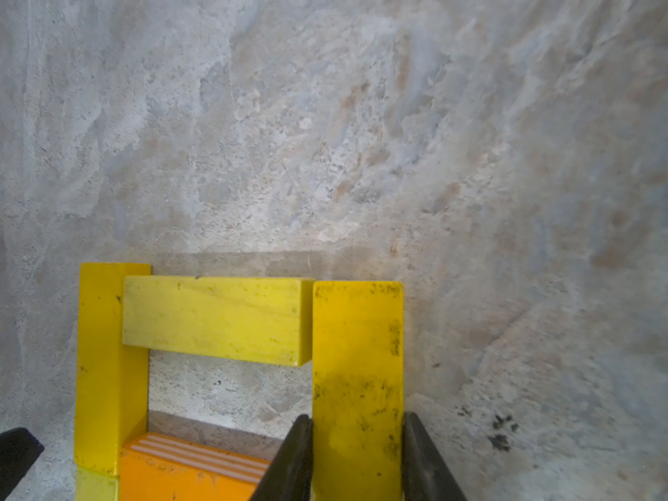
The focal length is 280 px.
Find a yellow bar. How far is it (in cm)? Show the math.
Pixel: (358, 338)
Endpoints: (312, 391), (403, 391)
Apparent size = 403 − 312 = 91 px
Physical size ≈ 2.8 cm
Distance from the camera = focal length × physical size ÷ apparent size = 280 × 2.8 ÷ 91 = 8.6 cm
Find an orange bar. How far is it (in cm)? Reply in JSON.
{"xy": [181, 477], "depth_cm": 11.6}
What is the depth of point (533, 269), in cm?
9.3
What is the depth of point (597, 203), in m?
0.088
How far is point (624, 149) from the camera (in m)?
0.086
